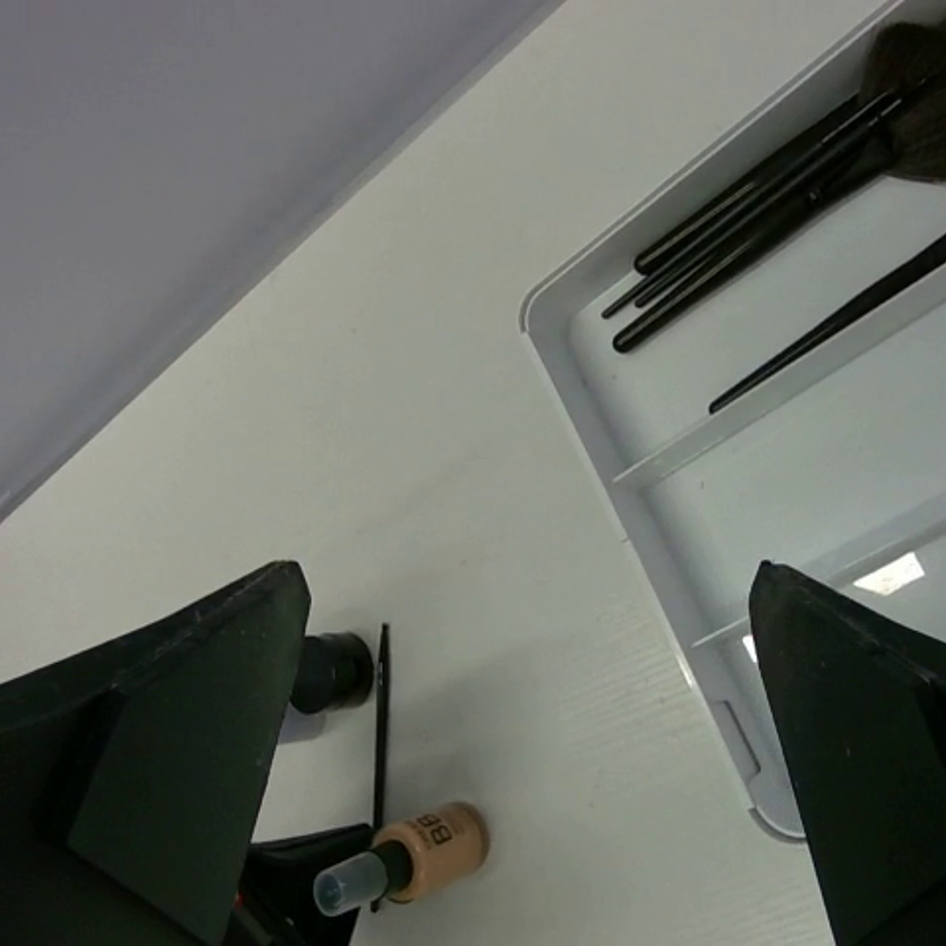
In the real scene, the white tray at column 899, row 434 and the tan bottle at column 418, row 856 are separated by 29 cm, point to point.
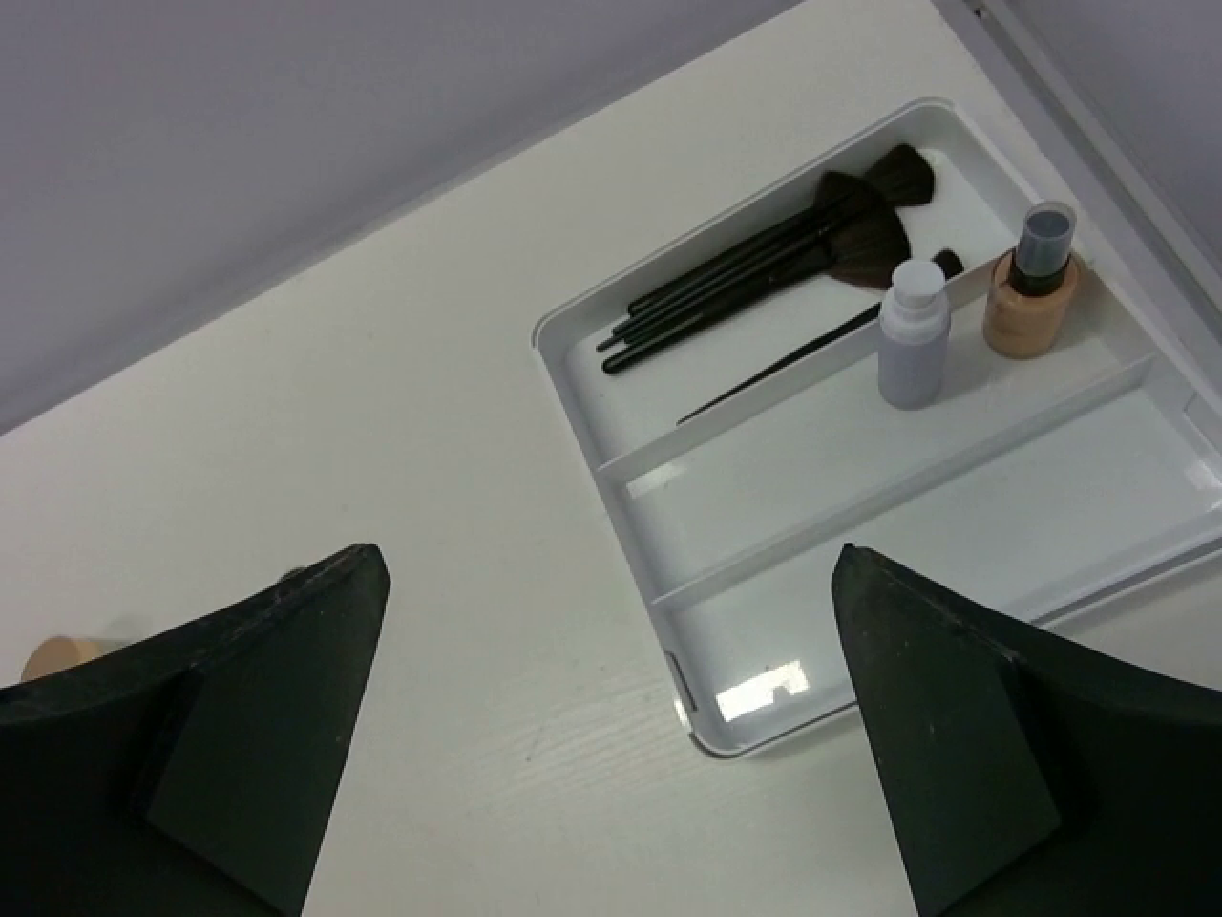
In the real scene, the white compartmented plastic tray at column 1058, row 476 and the tan bottle at column 1037, row 277 are separated by 10 cm, point to point.
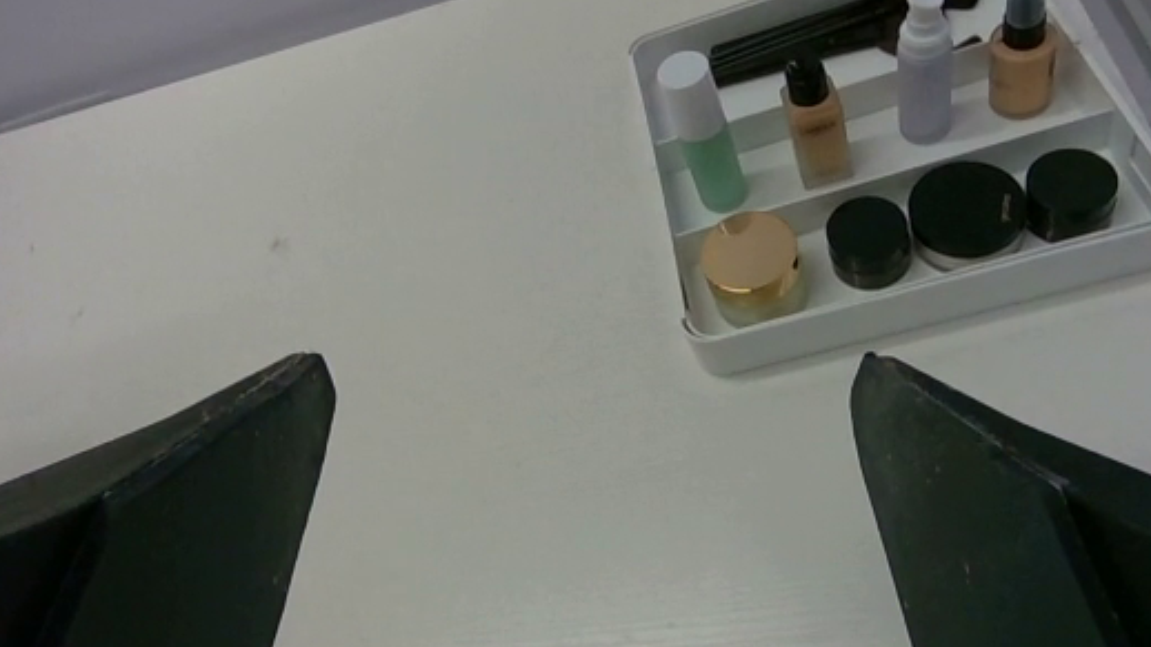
In the real scene, the tan bottle at column 807, row 96 and the white tray at column 1089, row 118 are separated by 16 cm, point to point.
